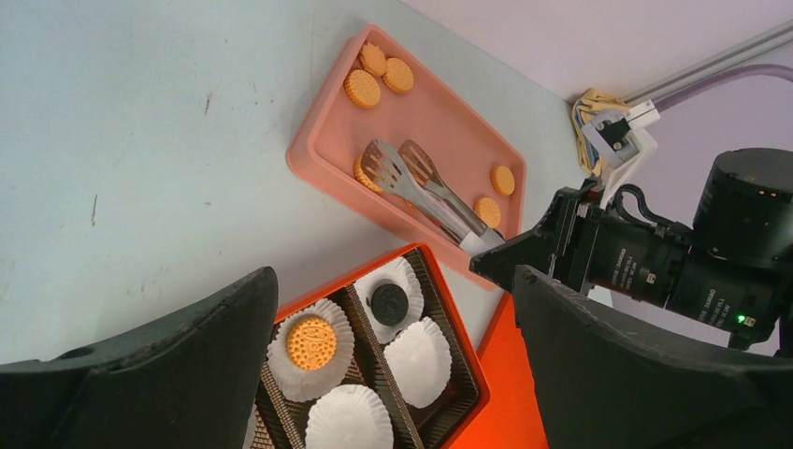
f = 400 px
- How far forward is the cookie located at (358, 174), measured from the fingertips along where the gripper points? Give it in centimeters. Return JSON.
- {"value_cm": 25.0}
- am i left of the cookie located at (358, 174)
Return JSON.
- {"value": false}
